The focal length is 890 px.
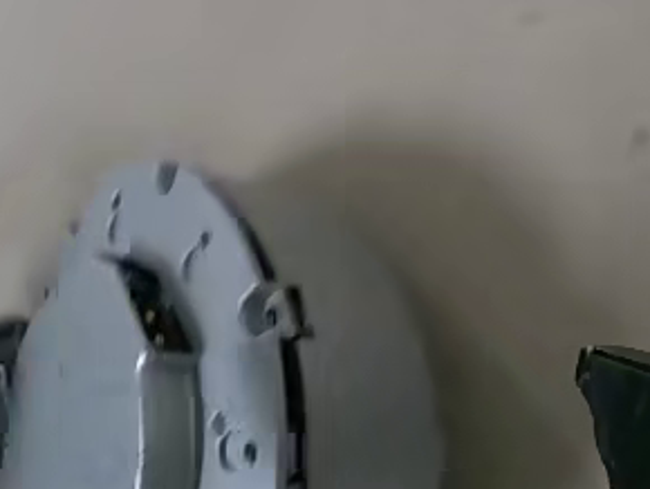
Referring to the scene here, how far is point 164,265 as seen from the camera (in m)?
0.128

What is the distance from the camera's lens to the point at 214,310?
0.118 m

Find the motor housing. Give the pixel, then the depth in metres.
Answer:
(348,472), 0.110 metres

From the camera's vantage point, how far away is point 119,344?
12.4cm

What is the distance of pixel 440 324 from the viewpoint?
14.4 centimetres

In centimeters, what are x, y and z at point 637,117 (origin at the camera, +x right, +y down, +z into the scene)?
(4.2, -1.7, 12.9)

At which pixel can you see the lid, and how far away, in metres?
(144,456), 0.121 metres

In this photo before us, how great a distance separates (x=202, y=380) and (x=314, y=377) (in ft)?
0.059

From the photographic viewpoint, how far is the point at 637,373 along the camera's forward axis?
3.79 inches

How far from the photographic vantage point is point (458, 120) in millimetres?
150

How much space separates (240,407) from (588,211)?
0.057 meters

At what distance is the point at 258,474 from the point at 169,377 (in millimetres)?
20

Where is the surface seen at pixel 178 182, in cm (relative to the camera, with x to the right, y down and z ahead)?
(-2.2, -0.9, 13.0)

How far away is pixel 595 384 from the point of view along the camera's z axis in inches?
4.08

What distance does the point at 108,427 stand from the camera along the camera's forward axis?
13.0cm
